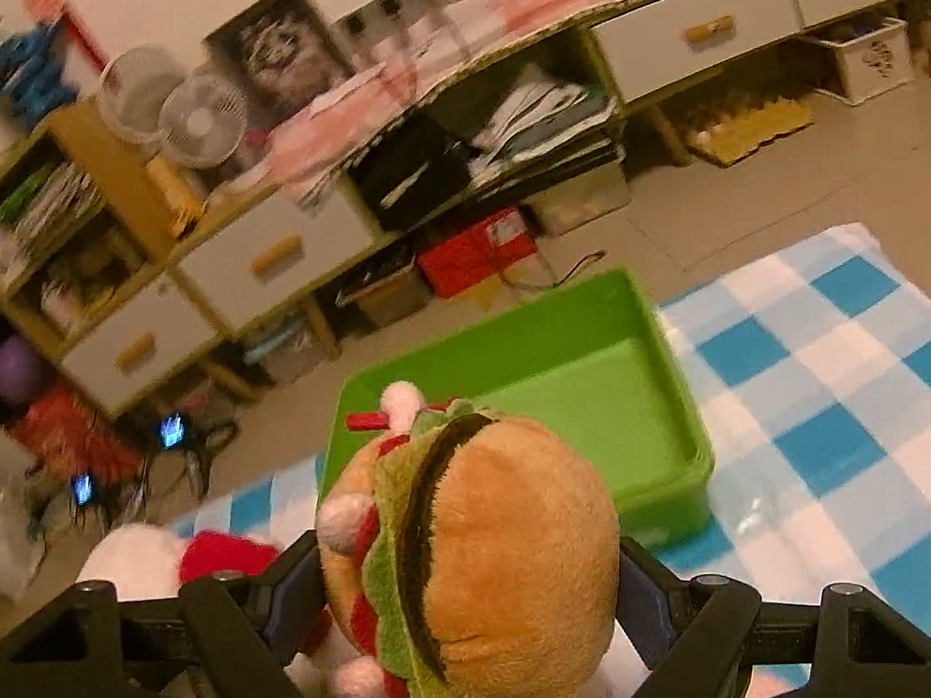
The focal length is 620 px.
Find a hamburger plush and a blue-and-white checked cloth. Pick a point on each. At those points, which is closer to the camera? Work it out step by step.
Hamburger plush: at (467, 539), depth ≈ 10.2 cm
Blue-and-white checked cloth: at (877, 453), depth ≈ 30.2 cm
Comparison: 10.2 < 30.2
Answer: hamburger plush
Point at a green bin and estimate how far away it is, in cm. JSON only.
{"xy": [582, 359], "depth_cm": 48.2}
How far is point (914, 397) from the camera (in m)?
0.31
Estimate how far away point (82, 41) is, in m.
1.00
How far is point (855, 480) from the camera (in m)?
0.30
